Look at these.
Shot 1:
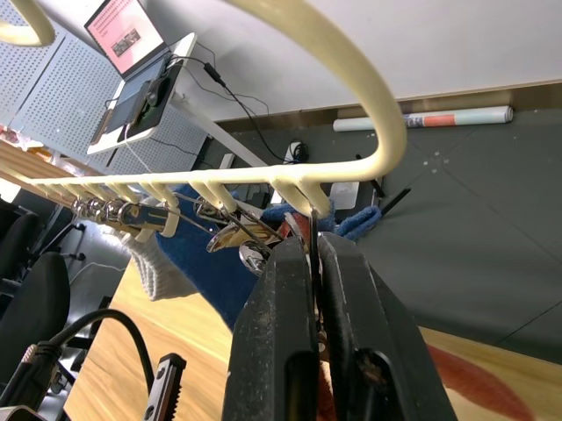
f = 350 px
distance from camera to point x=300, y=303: 6.6 centimetres
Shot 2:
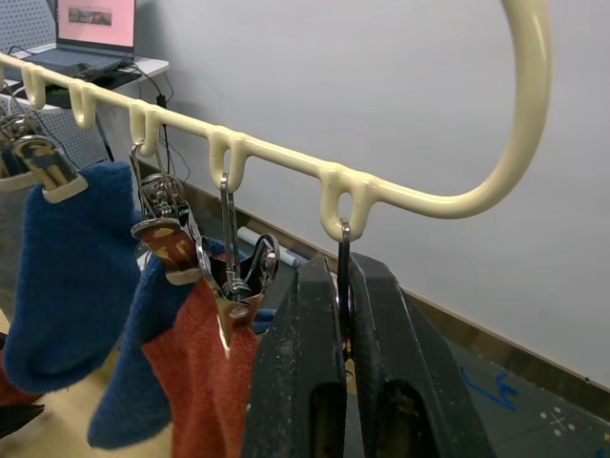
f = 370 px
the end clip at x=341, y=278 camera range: 9.3 centimetres
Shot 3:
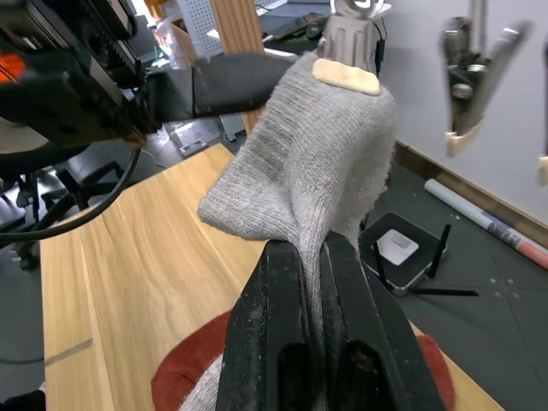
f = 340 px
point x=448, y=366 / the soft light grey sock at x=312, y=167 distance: 22.4 centimetres
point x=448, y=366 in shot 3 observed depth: 23.5 centimetres
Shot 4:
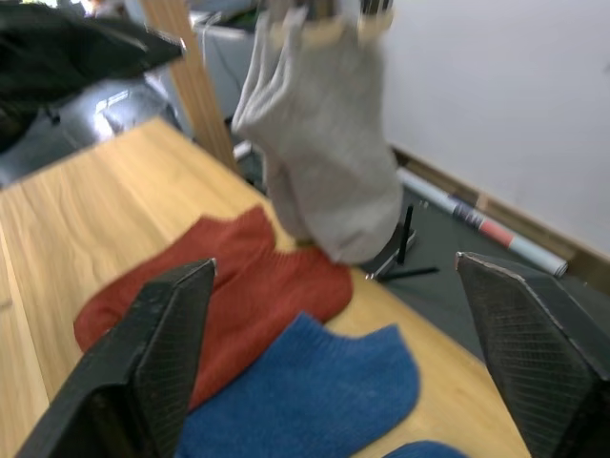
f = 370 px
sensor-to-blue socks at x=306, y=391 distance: 23.1 centimetres
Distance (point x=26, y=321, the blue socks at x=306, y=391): 26.6 centimetres
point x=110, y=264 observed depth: 35.6 centimetres
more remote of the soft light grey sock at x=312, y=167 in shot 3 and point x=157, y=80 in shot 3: point x=157, y=80 in shot 3
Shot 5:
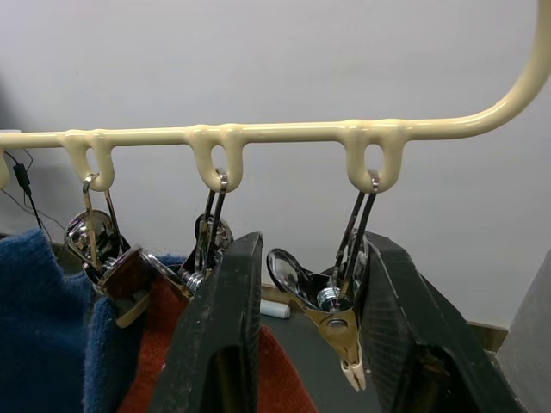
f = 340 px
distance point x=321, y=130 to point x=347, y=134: 0.8 centimetres
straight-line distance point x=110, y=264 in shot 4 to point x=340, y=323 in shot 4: 23.4 centimetres
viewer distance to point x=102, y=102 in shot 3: 11.2 centimetres
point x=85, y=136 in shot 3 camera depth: 12.3 centimetres
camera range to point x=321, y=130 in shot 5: 9.4 centimetres
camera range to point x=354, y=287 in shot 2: 8.5 centimetres
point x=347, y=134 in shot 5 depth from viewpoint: 9.0 centimetres
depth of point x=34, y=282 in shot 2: 19.8 centimetres
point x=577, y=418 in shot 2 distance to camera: 87.4 centimetres
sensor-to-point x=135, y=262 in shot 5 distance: 10.3 centimetres
